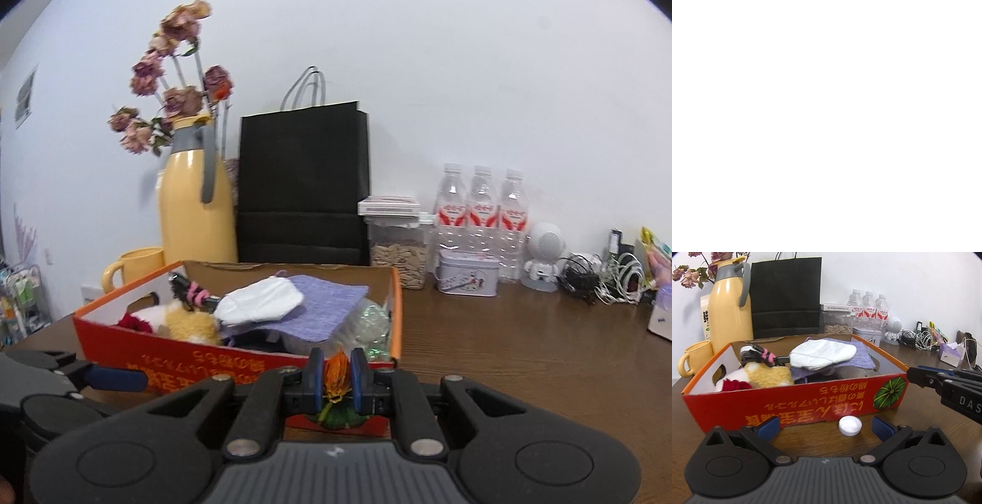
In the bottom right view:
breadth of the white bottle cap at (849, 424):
3 cm
